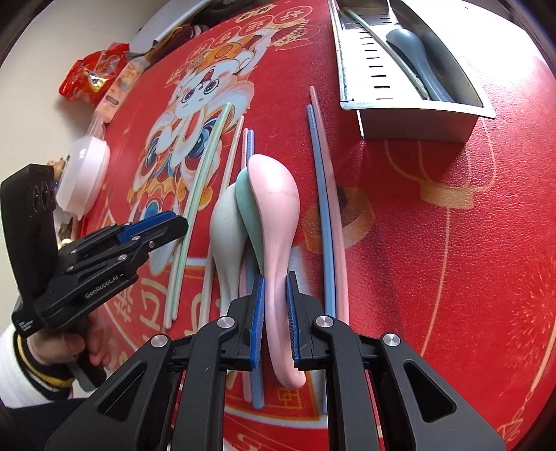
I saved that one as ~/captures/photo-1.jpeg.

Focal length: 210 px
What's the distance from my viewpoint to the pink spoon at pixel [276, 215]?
11.5cm or so.
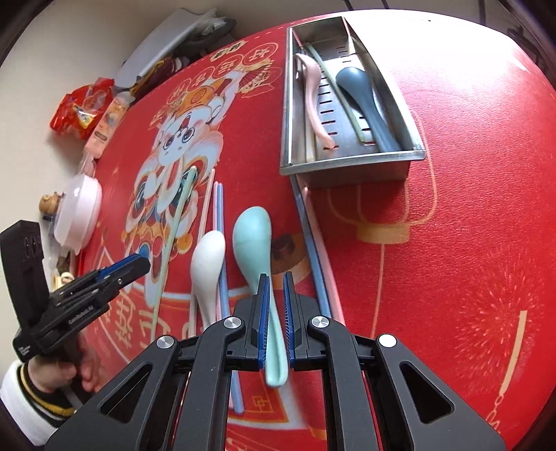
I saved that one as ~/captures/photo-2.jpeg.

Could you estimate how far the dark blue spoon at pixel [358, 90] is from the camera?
The dark blue spoon at pixel [358, 90] sits about 16.2cm away.
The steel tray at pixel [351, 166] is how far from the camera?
12.1cm.
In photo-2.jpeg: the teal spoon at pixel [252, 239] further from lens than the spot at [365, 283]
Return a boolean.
true
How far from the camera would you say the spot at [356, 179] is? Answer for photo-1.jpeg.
I'd say 12.9cm.
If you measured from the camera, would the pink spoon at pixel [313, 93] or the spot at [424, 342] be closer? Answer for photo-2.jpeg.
The spot at [424, 342] is closer.
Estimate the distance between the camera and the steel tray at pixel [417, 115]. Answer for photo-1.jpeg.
It's roughly 8.9cm from the lens.
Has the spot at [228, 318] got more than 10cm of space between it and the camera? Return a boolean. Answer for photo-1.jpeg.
false
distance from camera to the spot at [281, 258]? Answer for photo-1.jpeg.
Depth: 11.7cm.
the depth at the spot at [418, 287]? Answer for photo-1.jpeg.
Estimated at 9.8cm.
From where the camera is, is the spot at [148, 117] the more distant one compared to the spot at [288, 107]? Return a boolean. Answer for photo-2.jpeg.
true
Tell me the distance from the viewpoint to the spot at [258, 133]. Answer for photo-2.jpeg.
Estimated at 21.9cm.
